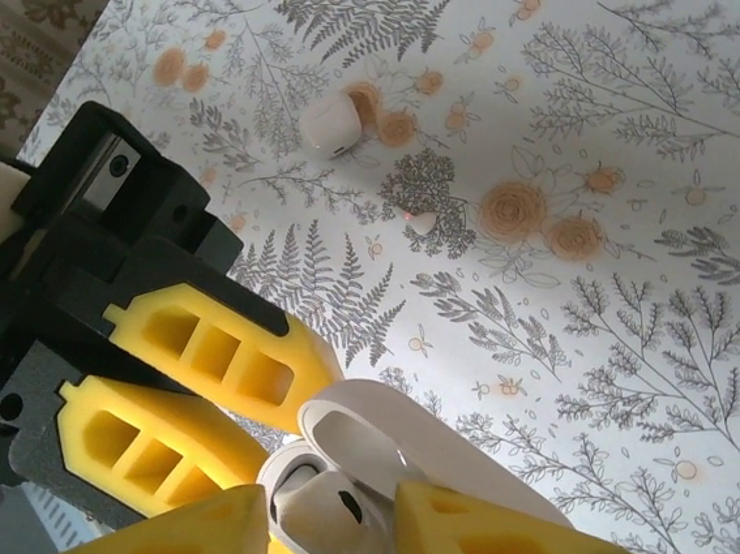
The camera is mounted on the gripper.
Planning a pinch grasp: is the white earbud at x=329, y=123 narrower than the 3 in finger gap?
yes
